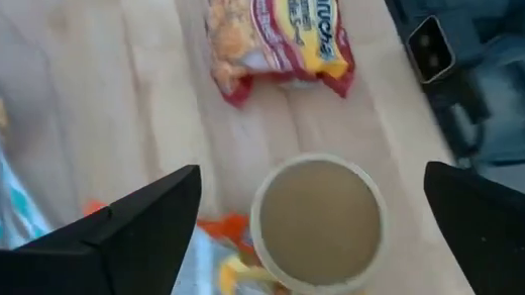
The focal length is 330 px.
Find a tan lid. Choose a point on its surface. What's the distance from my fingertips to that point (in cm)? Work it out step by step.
Where the fingertips would meet: at (310, 173), depth: about 11.0 cm
Tan lid: at (319, 219), depth: about 12.9 cm
Forward = object depth - fingertip depth = 12.9 - 11.0 = 1.9 cm
Right of the fingertips: about 0.5 cm
Down from the fingertips: about 2.2 cm
Total distance = sqrt(forward^2 + right^2 + down^2) = sqrt(1.9^2 + 0.5^2 + 2.2^2) = 2.9 cm
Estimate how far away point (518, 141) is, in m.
0.563
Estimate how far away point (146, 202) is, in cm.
7.6
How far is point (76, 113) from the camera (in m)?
0.252
